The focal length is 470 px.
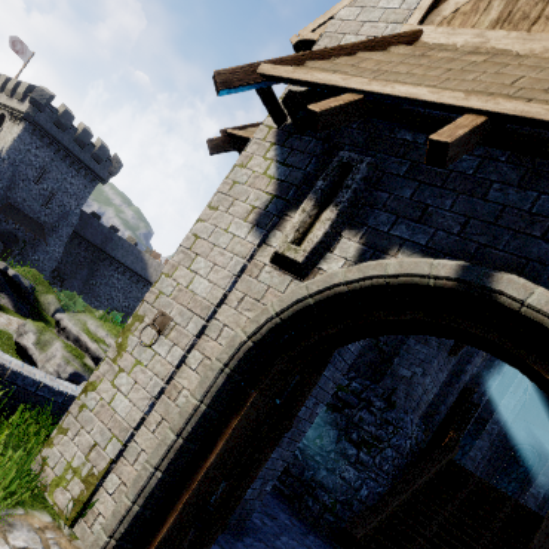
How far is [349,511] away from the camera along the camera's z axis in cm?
1063

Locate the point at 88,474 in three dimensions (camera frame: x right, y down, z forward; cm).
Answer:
(-190, 204, 448)

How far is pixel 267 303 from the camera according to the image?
4600 mm

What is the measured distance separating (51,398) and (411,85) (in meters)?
5.57

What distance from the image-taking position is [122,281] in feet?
184

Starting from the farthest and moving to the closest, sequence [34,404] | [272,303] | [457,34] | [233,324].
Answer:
[34,404]
[457,34]
[233,324]
[272,303]

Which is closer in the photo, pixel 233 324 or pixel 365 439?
pixel 233 324

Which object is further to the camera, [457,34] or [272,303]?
[457,34]

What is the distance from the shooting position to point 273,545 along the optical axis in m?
7.63

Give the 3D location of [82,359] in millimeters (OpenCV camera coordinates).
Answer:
(-5697, 2542, 13322)

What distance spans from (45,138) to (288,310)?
1948 inches

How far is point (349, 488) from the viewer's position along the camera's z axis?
10.8 m

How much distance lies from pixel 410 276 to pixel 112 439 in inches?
128

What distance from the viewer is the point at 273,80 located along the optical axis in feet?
15.7

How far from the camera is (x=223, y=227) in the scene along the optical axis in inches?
205

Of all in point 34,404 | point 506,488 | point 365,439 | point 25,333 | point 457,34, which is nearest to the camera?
point 457,34

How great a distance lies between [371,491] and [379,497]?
1.47 ft

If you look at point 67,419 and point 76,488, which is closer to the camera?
point 76,488

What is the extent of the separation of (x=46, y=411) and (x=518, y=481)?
3305 cm

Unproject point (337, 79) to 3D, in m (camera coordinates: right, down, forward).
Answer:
(0.51, -1.63, 4.32)

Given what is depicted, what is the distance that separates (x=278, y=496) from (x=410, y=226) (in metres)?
8.95

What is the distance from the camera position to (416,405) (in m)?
12.4

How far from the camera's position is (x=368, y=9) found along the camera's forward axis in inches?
226
